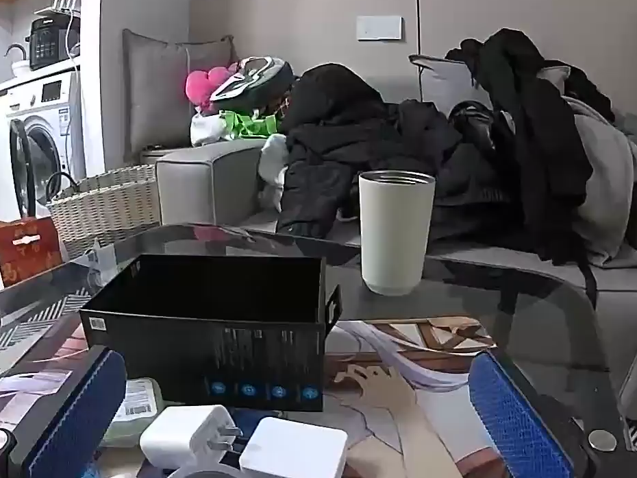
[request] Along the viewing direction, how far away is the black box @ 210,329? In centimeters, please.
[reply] 26.8 centimeters
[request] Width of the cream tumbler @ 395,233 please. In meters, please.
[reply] 0.076 meters
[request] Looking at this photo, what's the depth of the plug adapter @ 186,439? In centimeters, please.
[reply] 20.8 centimeters
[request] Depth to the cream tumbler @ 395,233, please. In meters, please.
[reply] 0.443 meters
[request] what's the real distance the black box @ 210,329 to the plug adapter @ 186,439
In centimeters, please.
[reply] 7.9 centimeters
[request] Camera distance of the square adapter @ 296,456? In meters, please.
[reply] 0.216 meters
